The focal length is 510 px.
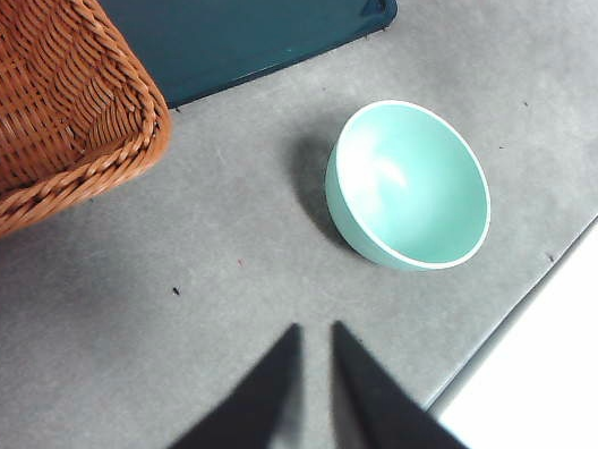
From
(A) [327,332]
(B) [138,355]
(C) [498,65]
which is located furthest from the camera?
(C) [498,65]

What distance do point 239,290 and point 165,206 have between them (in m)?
0.068

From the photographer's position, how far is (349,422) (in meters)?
0.093

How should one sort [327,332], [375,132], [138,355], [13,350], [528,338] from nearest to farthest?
[13,350] → [138,355] → [327,332] → [375,132] → [528,338]

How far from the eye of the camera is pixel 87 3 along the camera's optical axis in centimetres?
27.2

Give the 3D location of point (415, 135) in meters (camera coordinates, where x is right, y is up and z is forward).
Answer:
(0.086, 0.066, 0.376)

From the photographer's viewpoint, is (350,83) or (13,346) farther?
(350,83)

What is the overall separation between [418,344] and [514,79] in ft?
1.002

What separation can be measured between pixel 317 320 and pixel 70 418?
0.148 metres

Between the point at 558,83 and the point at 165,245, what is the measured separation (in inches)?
17.93

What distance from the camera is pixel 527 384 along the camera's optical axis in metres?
0.386

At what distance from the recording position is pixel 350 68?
42.2cm

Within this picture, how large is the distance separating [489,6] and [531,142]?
0.531 ft

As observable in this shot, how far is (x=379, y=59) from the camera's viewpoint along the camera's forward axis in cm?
44.1

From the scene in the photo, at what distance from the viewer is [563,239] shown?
458mm

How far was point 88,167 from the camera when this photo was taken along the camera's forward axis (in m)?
0.243

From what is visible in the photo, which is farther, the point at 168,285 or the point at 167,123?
the point at 168,285

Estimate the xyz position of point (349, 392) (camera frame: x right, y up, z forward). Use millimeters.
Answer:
(9, -29, 89)

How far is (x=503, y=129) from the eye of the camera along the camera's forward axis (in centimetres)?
47.7

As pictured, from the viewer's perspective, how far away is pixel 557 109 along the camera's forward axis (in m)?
0.524

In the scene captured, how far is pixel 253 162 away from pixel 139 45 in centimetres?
10.6

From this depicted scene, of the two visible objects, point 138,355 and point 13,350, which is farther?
point 138,355

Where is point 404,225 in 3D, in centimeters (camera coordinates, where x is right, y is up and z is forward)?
(8.0, 0.0, 38.7)
